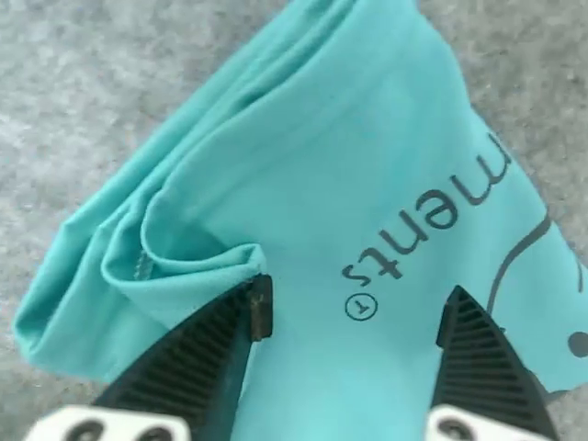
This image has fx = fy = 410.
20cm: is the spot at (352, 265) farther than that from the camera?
No.
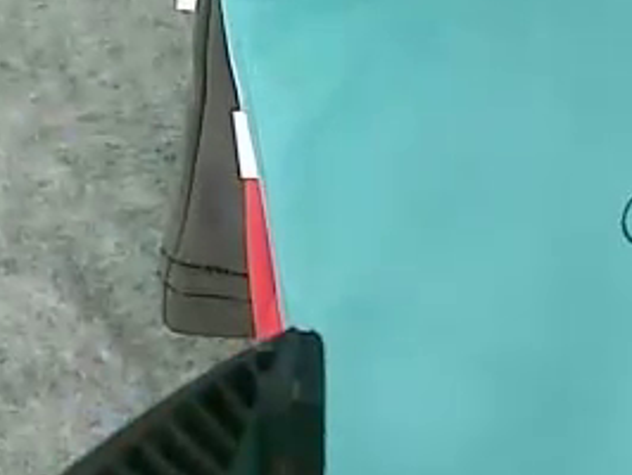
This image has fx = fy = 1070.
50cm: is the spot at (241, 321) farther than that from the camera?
No.
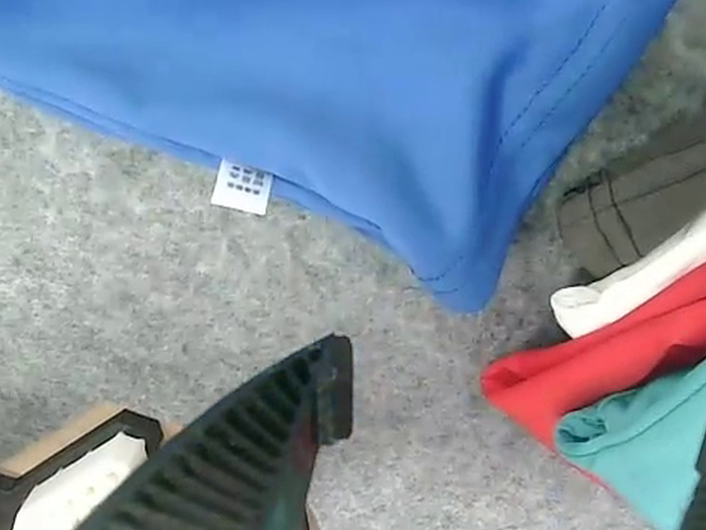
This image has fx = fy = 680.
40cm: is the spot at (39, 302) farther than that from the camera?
No.
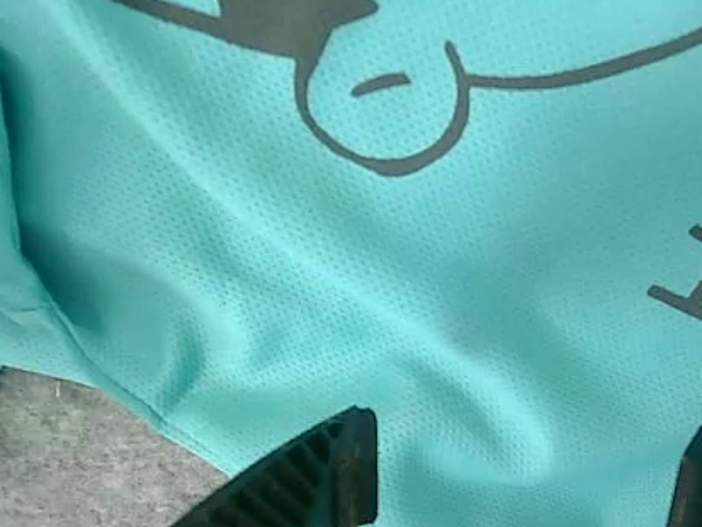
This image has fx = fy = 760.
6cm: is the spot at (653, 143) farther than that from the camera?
Yes.
